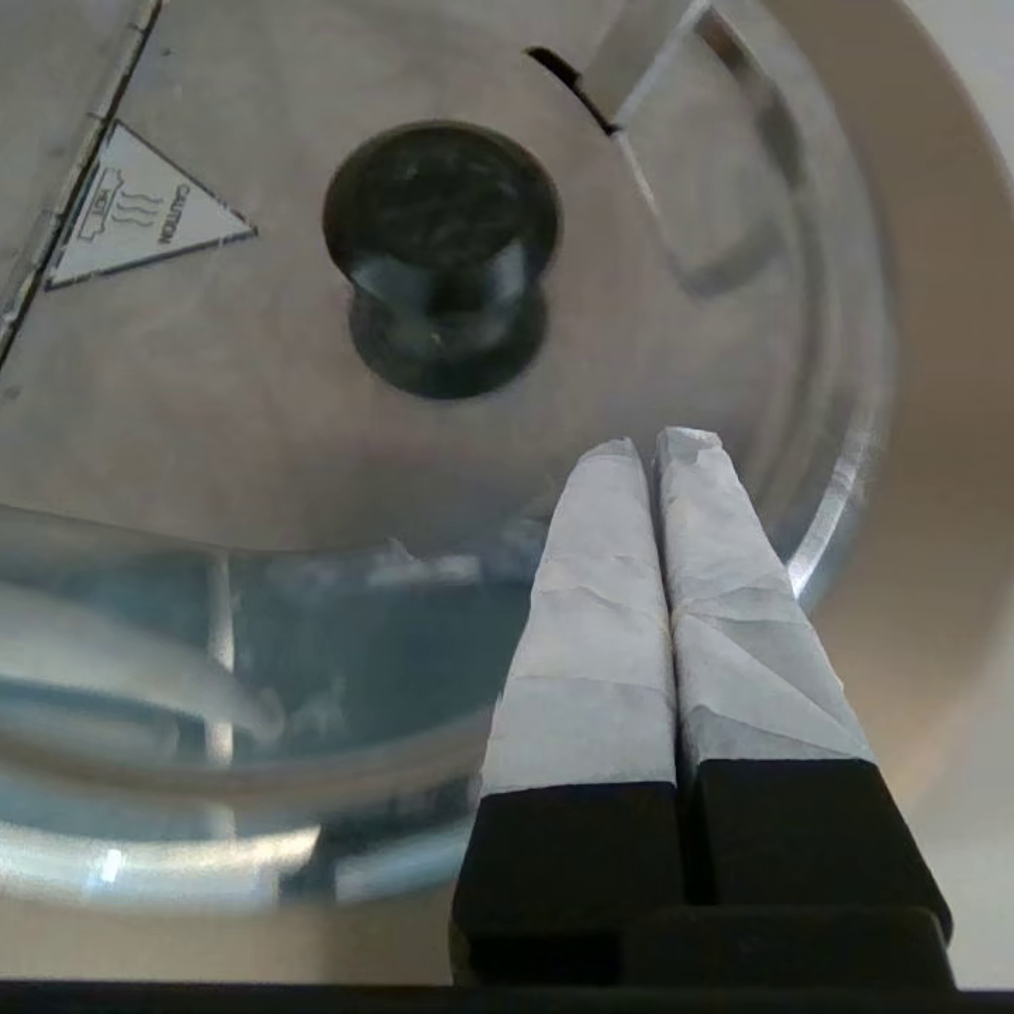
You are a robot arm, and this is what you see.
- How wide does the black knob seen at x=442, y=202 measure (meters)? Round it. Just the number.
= 0.04
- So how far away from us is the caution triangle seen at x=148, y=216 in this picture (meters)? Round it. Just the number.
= 0.20
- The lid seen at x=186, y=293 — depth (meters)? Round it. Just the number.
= 0.19
